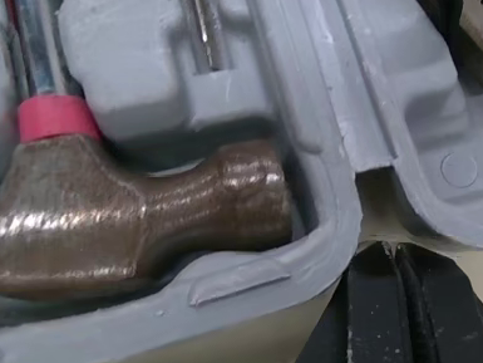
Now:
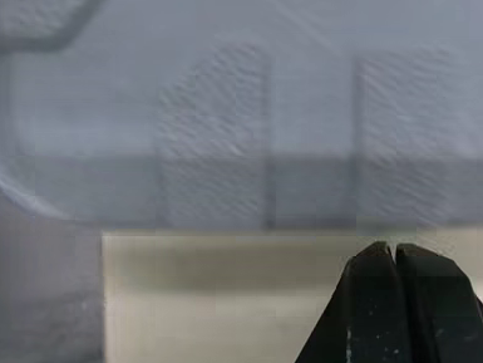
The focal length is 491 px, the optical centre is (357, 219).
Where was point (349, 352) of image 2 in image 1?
on the gripper
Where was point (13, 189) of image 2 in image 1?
out of view
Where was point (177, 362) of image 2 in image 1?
out of view
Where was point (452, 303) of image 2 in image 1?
on the gripper
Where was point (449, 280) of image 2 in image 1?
on the gripper
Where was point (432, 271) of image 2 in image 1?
on the gripper
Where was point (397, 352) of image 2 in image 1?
on the gripper
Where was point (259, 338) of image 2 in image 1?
out of view
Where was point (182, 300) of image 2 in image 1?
out of view
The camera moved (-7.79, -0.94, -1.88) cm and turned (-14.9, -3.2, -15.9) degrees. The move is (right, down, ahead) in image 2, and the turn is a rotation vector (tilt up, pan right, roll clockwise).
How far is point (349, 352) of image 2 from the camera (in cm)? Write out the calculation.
Match in image 1: it moves with the camera, so can't triangulate
Estimated depth ≈ 6.1 cm
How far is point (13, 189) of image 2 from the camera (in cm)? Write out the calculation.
Match in image 1: out of view, so can't triangulate
Estimated depth ≈ 6.3 cm
